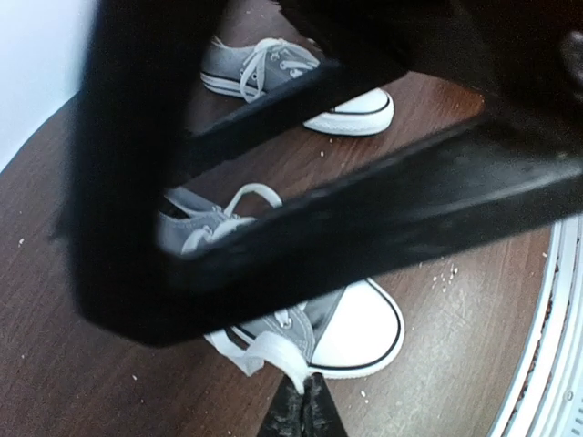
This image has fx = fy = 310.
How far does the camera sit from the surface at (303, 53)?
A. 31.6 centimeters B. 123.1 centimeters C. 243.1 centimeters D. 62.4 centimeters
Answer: A
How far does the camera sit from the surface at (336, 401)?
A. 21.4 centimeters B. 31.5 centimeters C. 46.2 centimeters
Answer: A
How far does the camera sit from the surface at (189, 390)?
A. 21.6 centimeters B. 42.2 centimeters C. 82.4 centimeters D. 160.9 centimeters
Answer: A
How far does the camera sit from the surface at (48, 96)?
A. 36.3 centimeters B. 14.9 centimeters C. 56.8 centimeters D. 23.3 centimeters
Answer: A
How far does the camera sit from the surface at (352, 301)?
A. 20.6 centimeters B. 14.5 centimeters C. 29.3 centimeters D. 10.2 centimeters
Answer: A
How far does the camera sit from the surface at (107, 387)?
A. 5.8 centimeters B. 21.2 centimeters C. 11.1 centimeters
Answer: B
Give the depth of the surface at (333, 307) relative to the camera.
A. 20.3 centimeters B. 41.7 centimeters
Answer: A
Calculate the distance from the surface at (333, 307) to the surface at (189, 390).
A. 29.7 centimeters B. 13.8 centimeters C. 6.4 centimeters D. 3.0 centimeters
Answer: B
